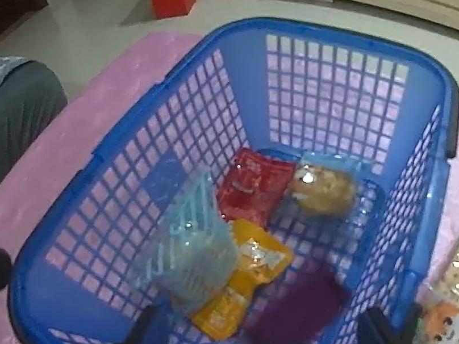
On a mirror-reversed display of this view, which side of the orange cartoon packet located at (445,330) would the red packet located at (254,182) show up on, right or left?
=> right
Towing the red packet located at (254,182) and the orange cartoon packet located at (445,330) away from the lens together, is the red packet located at (254,182) the trailing one?
=> no
With only rightward moves allowed in the camera's view, which of the red packet located at (254,182) or the wrapped round bun located at (323,188) should be moved to close the gap between them?
=> the red packet
Suppose wrapping paper unrolled sideways across the frame reached the blurred purple packet located at (297,319) first and the orange cartoon packet located at (445,330) second. Which edge, left or right, did it start at?
=> left
